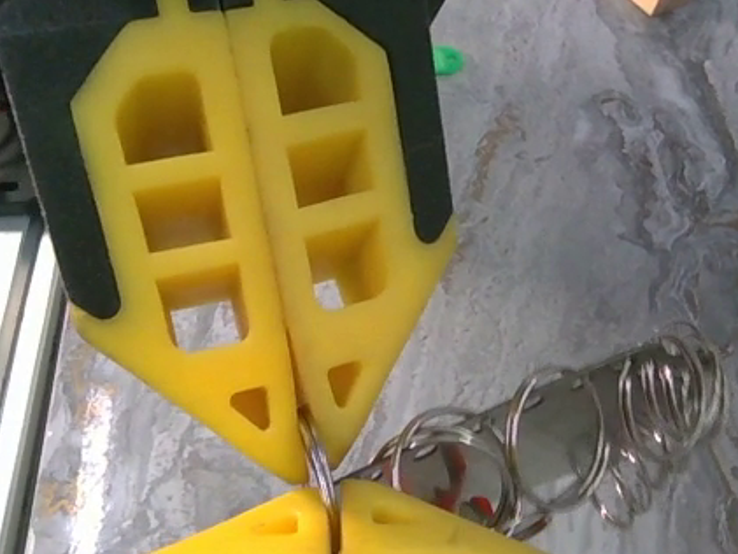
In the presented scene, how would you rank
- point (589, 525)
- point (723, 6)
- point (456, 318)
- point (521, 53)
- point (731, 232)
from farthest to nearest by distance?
point (723, 6), point (521, 53), point (731, 232), point (456, 318), point (589, 525)

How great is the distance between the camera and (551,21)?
40.8 cm

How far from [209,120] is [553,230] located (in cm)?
26.5

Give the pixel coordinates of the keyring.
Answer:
[581, 425]

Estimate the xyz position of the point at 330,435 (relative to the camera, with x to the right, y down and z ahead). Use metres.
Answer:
(-0.005, 0.021, 0.092)

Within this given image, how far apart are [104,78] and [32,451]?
22.6 cm

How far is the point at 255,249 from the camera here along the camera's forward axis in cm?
8.5

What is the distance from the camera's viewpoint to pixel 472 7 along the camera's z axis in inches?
16.23

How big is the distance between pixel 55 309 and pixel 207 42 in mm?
245

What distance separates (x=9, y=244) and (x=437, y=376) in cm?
20.4

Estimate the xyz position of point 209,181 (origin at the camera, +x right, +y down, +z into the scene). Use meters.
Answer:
(-0.020, -0.012, 0.083)

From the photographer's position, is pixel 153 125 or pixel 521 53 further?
pixel 521 53

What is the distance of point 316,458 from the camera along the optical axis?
90 millimetres

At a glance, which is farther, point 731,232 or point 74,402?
point 731,232

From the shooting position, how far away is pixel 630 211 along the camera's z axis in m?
0.334

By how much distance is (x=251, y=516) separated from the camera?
0.081m

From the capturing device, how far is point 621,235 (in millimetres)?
326

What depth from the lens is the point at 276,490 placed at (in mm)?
255
